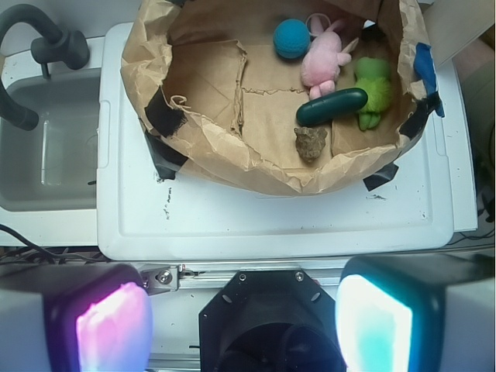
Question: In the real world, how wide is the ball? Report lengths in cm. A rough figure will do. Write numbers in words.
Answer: four centimetres

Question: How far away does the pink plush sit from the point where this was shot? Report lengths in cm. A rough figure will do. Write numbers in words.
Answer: twenty-six centimetres

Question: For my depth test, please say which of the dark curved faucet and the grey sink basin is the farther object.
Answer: the grey sink basin

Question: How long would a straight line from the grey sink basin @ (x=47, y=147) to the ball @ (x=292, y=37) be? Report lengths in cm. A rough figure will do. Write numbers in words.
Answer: thirty-eight centimetres

